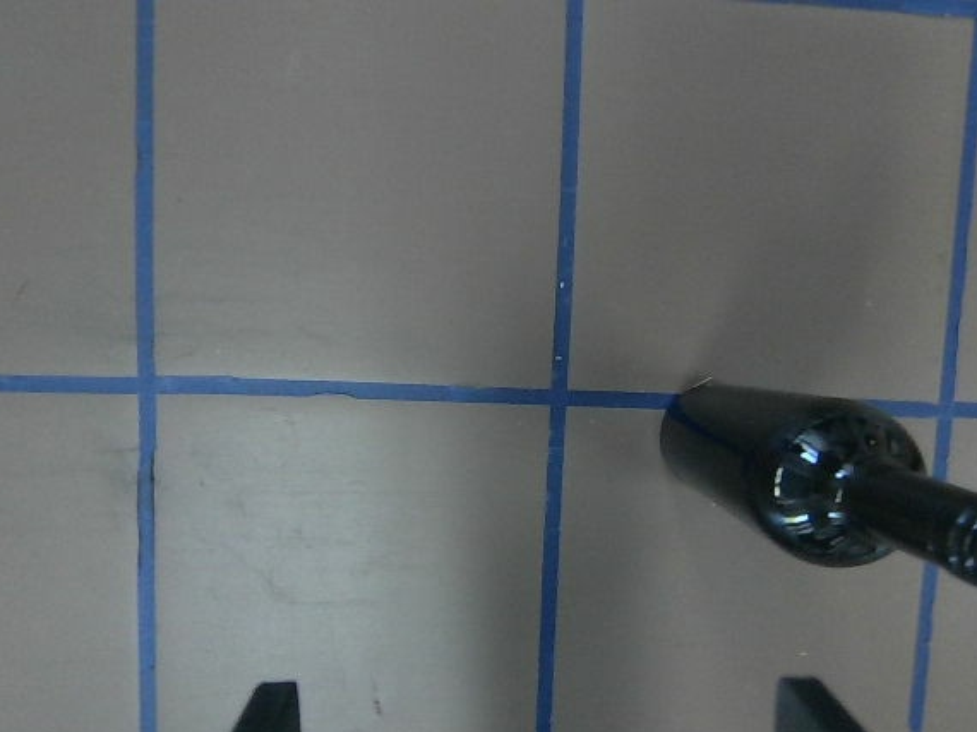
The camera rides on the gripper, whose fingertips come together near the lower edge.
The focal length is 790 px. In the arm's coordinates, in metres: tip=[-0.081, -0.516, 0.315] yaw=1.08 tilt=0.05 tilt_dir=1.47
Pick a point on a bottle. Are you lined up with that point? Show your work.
Bottle: pixel (818, 470)
Going straight down, the gripper lands at: (467, 463)
Gap right in the image: about 0.135 m
Gap up in the image: about 0.020 m
Image right, in the arm's axes = (cos(yaw), sin(yaw)) = (cos(1.08), sin(1.08)) = (0.471, 0.882)
Image up, in the arm's axes = (-sin(yaw), cos(yaw)) = (-0.882, 0.471)
Move = gap right * image right + gap up * image up = 0.135 * (0.471, 0.882) + 0.020 * (-0.882, 0.471) = (0.046, 0.128) m
Goal = tip + move = (-0.081, -0.516) + (0.046, 0.128) = (-0.035, -0.388) m
Distance to move = sqrt(0.046^2 + 0.128^2) = 0.136 m
Lined up (within 0.02 m)? 0.136 >= 0.02, so no
